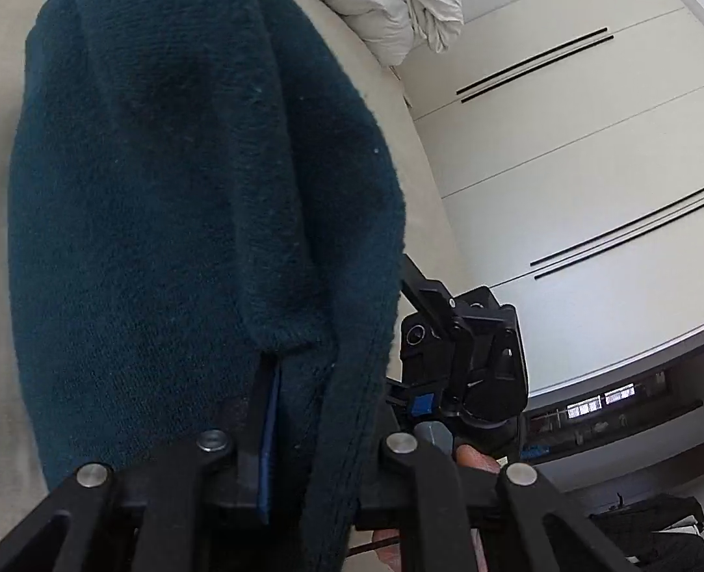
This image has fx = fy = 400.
Query: depth check: the point at (222, 377) beyond the point at (361, 496)? (Y/N)
Result: Y
Query: depth check: the point at (423, 237) beyond the point at (599, 451)? (Y/N)
Result: N
Query: depth check: the point at (575, 39) beyond the point at (385, 88)? (Y/N)
Result: Y
Query: I'd like the distance from the camera to the point at (590, 223). Answer in inches.
Result: 57.5 inches
Query: What's the spatial distance between the point at (575, 39) and the point at (423, 237), in inches?
Result: 65.2 inches
Query: how far away is the point at (361, 496) from the point at (590, 223)
Answer in inches.
Result: 68.7 inches
Query: Not the pixel distance, the real one: how far is the point at (385, 88) from the point at (599, 451), in inches?
Result: 150.9 inches
